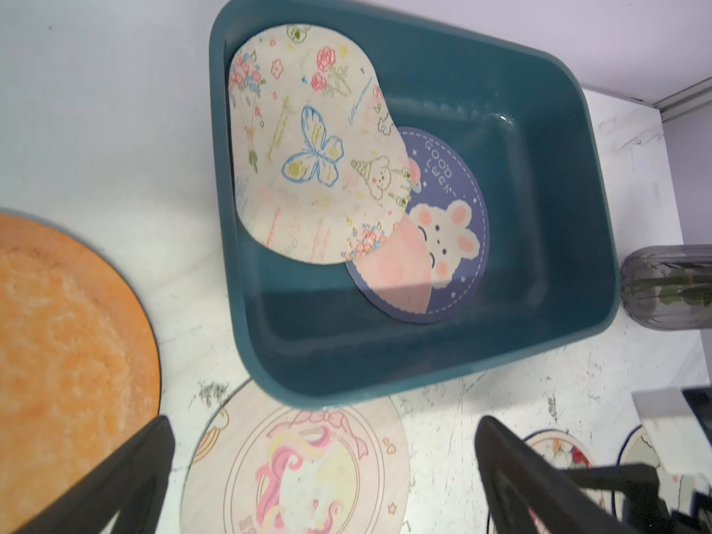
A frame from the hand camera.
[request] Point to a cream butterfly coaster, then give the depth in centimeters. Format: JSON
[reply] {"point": [311, 153], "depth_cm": 23.3}
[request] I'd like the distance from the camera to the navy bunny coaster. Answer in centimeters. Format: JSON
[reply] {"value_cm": 30.1}
